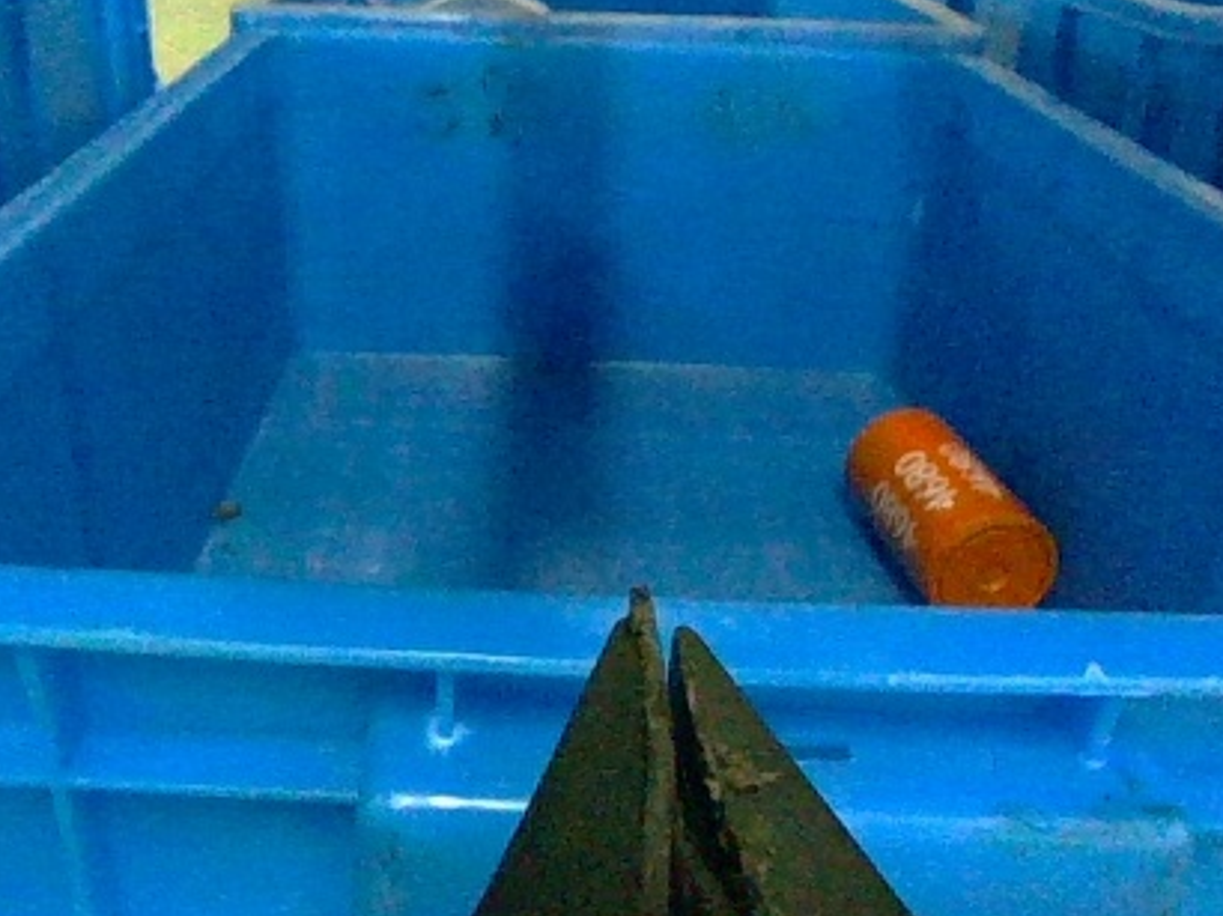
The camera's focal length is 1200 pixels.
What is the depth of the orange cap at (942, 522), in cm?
40.0
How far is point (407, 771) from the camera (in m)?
0.148
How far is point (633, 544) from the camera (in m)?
0.447
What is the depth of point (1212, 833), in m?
0.156
